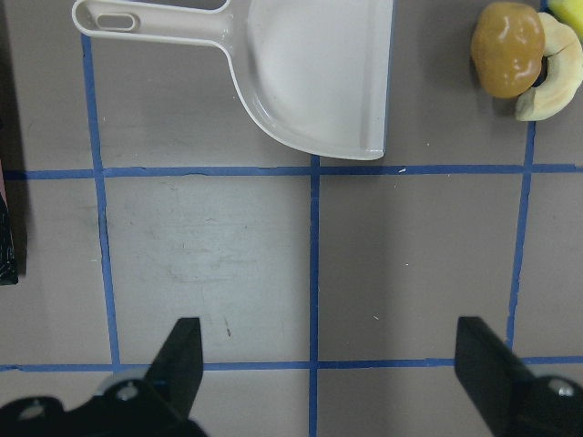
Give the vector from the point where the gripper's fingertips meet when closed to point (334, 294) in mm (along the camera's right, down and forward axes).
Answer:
(31, 53, 345)

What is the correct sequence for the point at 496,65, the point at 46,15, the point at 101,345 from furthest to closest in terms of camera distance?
the point at 101,345 > the point at 46,15 > the point at 496,65

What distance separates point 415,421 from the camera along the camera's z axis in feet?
1.771

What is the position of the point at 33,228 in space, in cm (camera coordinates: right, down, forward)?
(-30.1, 1.2, 48.2)

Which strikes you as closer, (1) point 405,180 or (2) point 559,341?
(1) point 405,180

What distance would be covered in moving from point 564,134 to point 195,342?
49.2cm

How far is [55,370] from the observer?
20.36 inches

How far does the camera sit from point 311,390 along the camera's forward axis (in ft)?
1.734

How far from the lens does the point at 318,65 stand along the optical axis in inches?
17.72

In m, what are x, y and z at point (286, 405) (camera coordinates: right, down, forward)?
(-0.015, 0.235, 0.532)

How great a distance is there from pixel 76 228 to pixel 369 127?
1.141 feet

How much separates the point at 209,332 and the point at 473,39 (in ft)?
1.425

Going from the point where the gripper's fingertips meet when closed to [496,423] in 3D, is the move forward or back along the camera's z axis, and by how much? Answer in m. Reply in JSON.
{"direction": "back", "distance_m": 0.047}

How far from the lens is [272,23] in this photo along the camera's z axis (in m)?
0.442

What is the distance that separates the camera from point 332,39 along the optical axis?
0.445m

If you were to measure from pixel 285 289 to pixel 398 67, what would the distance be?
0.278 metres

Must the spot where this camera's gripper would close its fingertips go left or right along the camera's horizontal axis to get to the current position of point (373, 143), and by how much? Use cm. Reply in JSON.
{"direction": "right", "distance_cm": 7.0}

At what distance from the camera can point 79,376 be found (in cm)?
51.9

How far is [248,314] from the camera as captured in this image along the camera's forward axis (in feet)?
1.664

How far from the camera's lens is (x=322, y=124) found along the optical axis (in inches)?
18.15

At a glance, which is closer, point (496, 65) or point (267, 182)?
point (496, 65)

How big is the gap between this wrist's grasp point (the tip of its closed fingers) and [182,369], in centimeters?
5.9

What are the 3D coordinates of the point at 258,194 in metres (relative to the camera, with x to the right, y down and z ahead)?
(-0.046, -0.026, 0.480)

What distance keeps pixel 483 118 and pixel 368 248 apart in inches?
7.56

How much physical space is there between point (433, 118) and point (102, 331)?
45.6cm

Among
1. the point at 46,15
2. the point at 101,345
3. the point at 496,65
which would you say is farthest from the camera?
the point at 101,345
